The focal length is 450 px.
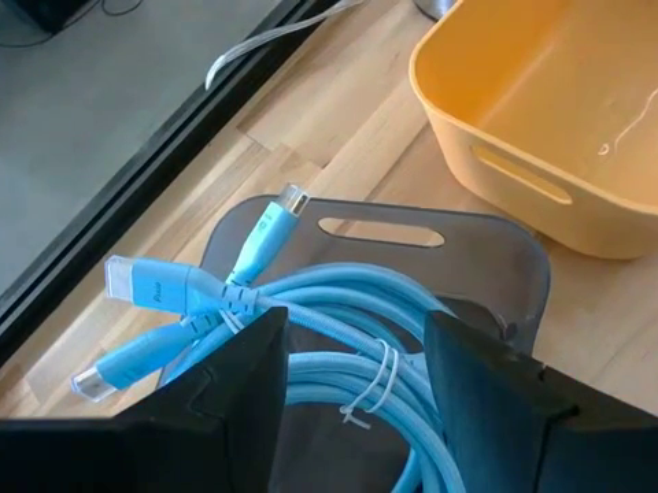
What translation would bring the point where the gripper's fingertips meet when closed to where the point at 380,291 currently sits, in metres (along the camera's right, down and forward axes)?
(0.013, -0.003, 0.064)

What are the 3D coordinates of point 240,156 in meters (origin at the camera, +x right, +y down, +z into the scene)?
(-0.064, -0.065, 0.322)

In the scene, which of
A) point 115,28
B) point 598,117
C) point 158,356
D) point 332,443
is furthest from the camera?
point 115,28

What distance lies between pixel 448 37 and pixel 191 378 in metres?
0.213

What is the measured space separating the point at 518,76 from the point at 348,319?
20.2 centimetres

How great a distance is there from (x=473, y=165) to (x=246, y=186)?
158 millimetres

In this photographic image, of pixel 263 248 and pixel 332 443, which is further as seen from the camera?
pixel 332 443

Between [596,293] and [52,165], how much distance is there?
77.30 inches

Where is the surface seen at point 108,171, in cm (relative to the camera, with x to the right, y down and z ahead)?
(-81.2, -27.5, 160.9)

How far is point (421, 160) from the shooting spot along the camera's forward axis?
277mm

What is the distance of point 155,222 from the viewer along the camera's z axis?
321 millimetres

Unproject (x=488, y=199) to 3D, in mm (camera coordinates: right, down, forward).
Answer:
(87, -26, 244)

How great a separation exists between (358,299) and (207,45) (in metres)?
1.825

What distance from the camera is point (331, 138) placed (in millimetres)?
304

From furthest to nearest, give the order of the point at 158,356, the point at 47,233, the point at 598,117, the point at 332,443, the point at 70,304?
the point at 47,233, the point at 70,304, the point at 598,117, the point at 332,443, the point at 158,356

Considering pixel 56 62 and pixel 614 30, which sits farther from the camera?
pixel 56 62

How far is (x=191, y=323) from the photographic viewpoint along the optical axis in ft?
0.535

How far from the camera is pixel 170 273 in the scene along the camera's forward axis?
0.157 m

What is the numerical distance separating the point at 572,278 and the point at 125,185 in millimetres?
295

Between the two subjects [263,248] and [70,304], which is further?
[70,304]

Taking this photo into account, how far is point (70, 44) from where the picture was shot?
78.73 inches

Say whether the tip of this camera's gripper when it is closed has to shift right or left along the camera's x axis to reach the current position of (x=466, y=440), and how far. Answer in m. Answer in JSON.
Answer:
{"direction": "right", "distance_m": 0.019}

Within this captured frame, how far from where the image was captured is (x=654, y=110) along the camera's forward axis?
247mm

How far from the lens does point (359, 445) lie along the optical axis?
0.214 metres

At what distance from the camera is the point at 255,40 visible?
334mm

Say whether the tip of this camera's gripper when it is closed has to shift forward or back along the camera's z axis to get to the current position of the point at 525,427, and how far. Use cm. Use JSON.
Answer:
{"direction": "back", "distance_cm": 4.6}

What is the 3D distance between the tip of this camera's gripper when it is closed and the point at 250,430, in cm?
4.4
